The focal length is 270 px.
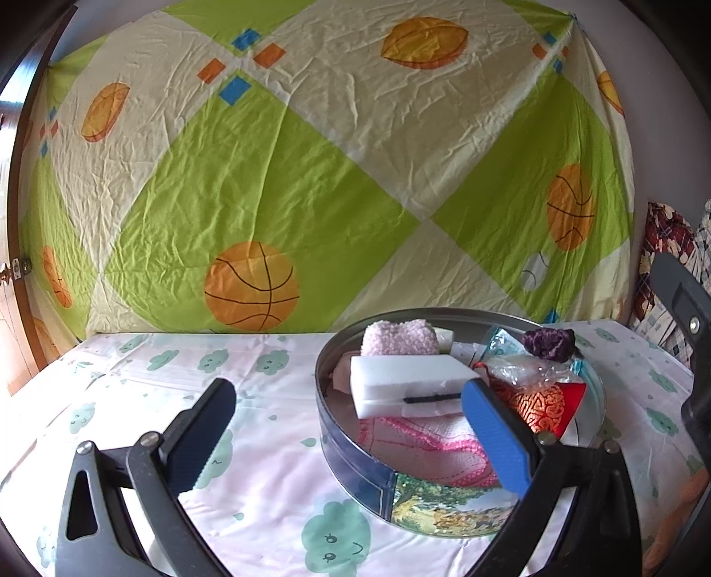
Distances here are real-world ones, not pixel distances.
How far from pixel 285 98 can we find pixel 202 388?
386 millimetres

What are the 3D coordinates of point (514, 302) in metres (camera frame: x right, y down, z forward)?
(0.287, -0.002, 0.405)

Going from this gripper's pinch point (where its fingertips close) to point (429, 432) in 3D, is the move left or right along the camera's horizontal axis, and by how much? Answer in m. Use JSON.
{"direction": "right", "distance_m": 0.057}

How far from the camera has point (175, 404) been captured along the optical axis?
0.25 m

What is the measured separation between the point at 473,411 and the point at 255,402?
0.24 m

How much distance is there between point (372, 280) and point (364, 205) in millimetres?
112

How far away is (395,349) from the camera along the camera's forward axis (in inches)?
8.38

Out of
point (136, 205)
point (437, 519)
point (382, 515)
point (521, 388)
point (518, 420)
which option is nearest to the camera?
point (518, 420)

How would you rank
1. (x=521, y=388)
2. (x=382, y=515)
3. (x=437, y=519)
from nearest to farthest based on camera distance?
(x=437, y=519)
(x=382, y=515)
(x=521, y=388)

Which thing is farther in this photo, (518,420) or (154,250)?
(154,250)

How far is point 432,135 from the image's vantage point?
303 mm

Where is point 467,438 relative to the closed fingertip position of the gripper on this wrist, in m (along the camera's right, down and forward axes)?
(0.082, 0.058, 0.026)

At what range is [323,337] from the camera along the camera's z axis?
409 millimetres

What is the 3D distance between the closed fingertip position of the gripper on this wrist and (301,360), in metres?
0.24

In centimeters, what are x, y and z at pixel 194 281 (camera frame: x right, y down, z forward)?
(-23.0, -3.3, 36.2)

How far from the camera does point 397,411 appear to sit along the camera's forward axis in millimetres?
162

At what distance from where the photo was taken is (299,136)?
0.30m

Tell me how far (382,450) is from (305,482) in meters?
0.07

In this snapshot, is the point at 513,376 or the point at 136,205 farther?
the point at 136,205

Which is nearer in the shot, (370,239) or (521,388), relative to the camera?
(521,388)

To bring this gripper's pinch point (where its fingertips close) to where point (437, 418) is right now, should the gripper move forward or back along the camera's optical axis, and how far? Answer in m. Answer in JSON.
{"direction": "forward", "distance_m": 0.042}

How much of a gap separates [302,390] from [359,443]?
0.14m

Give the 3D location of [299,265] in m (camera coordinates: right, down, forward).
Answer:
(-0.065, -0.052, 0.365)

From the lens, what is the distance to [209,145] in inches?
11.49

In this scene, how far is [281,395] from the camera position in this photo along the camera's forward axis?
28.4cm

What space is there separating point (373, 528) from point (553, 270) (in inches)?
18.73

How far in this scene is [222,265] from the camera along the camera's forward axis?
1.165ft
